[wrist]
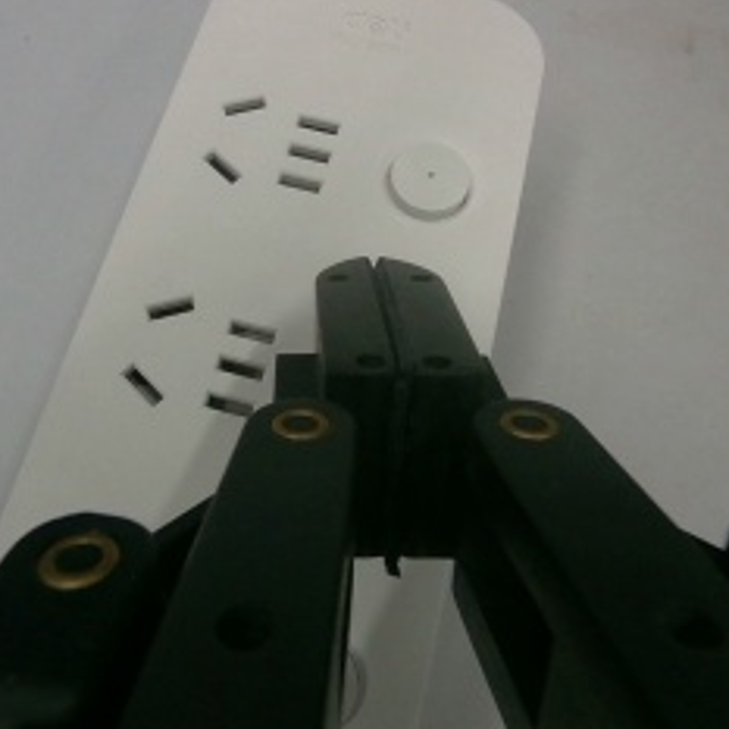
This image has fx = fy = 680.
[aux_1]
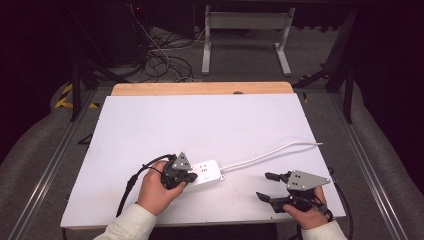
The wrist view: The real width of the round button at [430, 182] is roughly 15 millimetres.
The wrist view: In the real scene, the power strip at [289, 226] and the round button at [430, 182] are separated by 26 millimetres, point to point.
